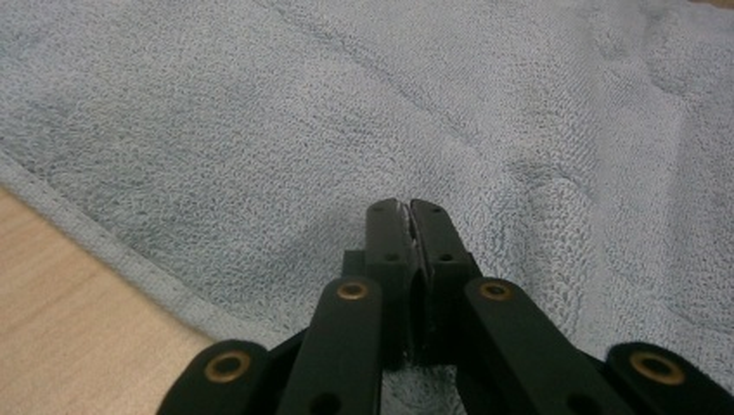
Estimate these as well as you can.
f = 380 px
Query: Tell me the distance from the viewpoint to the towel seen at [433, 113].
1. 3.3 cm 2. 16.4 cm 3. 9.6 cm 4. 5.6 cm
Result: 2
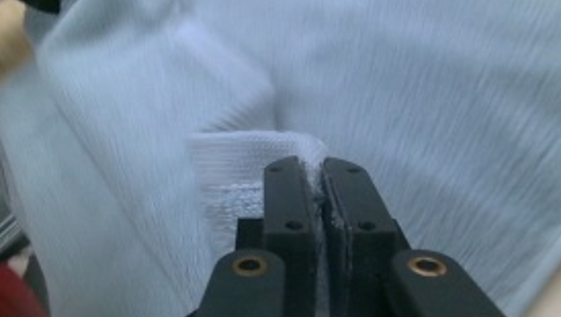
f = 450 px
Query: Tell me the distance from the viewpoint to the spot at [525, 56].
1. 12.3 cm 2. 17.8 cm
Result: 2
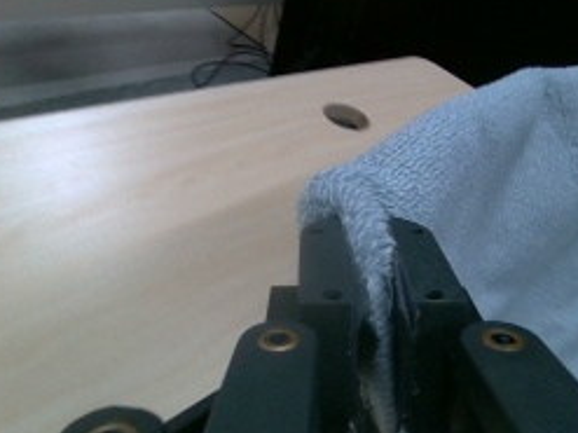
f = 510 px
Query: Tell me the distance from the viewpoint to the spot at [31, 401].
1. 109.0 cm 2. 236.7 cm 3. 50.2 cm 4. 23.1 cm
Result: 4
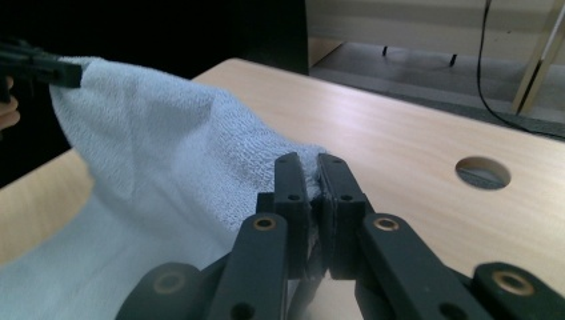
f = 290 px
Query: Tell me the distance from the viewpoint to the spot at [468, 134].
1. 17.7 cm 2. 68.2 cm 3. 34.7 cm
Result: 3
